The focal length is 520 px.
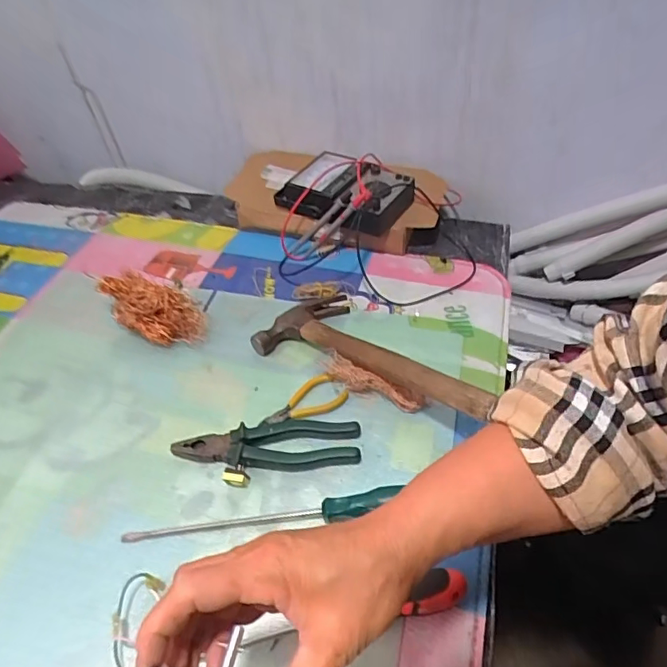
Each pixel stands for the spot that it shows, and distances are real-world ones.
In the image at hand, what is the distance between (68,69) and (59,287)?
371 mm

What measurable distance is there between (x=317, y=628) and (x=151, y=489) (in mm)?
332

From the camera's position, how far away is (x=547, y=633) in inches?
26.96

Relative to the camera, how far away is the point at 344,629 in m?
0.256

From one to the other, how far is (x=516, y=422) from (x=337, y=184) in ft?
1.643

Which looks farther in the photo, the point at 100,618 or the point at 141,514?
the point at 141,514

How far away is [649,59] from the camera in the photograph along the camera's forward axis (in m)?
0.822

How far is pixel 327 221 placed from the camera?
0.733 m

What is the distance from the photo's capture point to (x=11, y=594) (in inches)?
18.63

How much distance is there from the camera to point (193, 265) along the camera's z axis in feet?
2.470

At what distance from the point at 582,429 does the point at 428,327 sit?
0.373m

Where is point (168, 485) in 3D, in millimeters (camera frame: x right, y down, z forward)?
(-170, 156, 537)

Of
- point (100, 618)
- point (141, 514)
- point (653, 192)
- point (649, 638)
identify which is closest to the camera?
point (100, 618)

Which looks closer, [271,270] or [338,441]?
[338,441]

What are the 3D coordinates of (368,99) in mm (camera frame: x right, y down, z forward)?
(51, -338, 756)

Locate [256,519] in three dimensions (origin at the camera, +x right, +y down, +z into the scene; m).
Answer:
(-0.074, 0.178, 0.502)

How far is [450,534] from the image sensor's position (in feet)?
0.945

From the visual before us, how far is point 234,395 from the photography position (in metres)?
0.608

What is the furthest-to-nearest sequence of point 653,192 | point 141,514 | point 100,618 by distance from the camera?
point 653,192, point 141,514, point 100,618

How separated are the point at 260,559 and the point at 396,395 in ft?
1.058

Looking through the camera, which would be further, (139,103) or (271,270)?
(139,103)

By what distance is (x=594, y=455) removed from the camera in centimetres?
29.6

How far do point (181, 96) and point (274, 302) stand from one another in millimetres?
383
